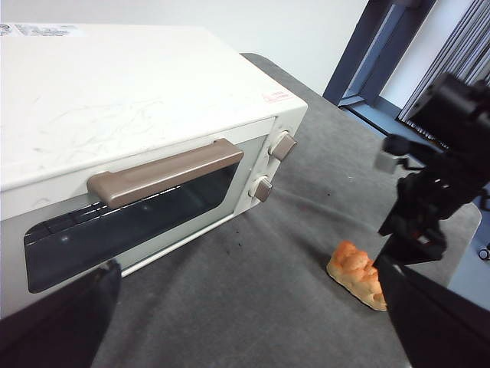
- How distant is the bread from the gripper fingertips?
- 0.393 m
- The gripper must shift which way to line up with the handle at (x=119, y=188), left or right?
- Left
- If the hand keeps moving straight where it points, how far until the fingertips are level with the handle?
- 0.115 m
